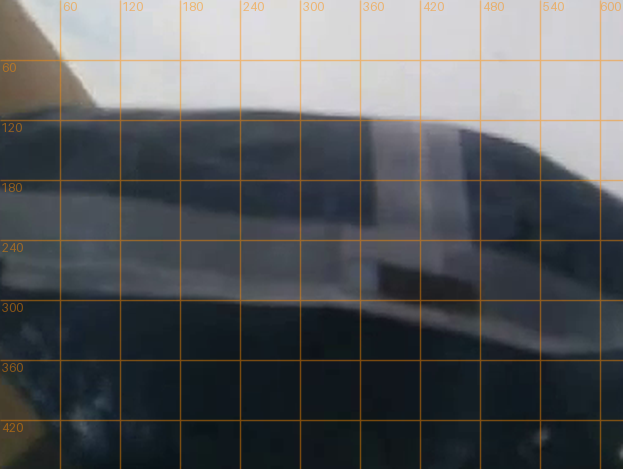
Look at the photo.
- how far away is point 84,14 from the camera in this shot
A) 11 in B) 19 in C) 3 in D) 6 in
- B
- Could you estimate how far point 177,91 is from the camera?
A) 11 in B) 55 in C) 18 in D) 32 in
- C
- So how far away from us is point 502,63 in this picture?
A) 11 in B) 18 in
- B
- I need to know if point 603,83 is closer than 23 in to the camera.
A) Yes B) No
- A
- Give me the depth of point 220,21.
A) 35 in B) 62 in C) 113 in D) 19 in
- D
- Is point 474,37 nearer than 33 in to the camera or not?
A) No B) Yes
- B
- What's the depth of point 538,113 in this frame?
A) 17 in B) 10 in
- A
